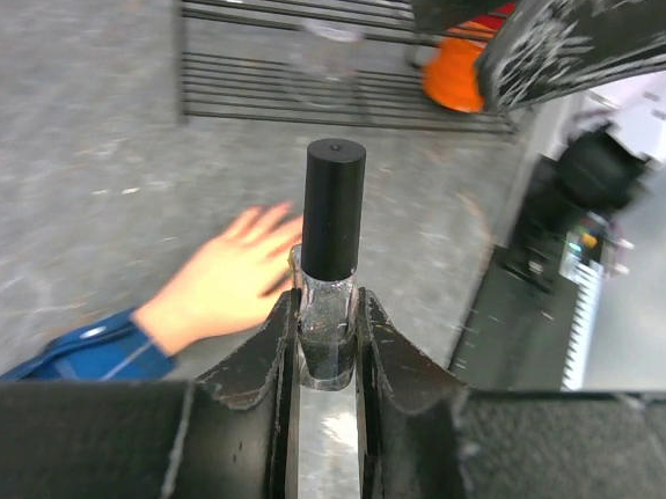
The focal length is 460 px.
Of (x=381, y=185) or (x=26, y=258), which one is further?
(x=381, y=185)

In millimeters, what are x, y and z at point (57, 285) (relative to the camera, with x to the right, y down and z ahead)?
(-235, 31, 387)

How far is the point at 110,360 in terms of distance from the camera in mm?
319

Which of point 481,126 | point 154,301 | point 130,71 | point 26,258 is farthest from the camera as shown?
point 481,126

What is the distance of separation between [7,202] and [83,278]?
10.7 cm

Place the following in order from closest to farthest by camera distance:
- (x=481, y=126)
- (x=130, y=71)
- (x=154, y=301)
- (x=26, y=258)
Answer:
(x=154, y=301) → (x=26, y=258) → (x=130, y=71) → (x=481, y=126)

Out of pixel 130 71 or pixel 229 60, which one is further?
pixel 229 60

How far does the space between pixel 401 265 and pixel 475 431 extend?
0.441 m

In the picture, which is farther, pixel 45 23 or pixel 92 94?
pixel 45 23

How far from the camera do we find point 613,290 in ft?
1.723

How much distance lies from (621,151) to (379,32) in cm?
38.1

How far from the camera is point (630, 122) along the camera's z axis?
0.409 m

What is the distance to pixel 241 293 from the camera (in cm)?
38.4

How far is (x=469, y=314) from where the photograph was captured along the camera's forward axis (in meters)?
0.468

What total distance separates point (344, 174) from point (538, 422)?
0.079m

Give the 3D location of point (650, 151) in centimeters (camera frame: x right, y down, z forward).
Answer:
(28.9, -9.0, 40.6)

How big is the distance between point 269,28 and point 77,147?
304 millimetres

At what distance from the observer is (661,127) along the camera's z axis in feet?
1.293

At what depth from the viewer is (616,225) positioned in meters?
0.574

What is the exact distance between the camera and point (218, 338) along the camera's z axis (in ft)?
1.300

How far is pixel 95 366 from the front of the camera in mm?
315

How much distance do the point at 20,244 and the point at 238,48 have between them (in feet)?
1.136

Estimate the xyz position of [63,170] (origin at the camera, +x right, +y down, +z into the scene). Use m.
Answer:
(-0.263, -0.077, 0.439)
